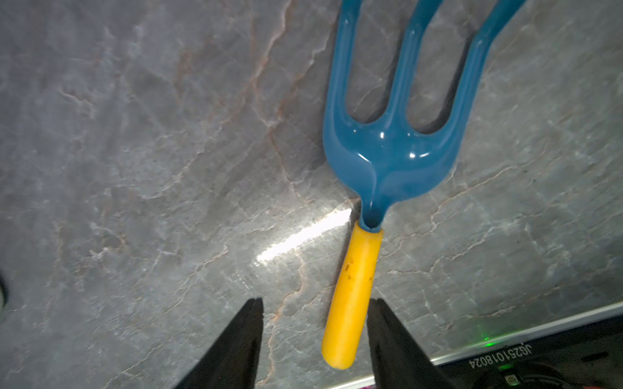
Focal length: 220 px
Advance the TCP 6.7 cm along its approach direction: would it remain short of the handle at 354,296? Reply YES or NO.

NO.

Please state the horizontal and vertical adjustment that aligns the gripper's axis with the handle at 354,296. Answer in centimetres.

2.4 cm right, 2.4 cm down.

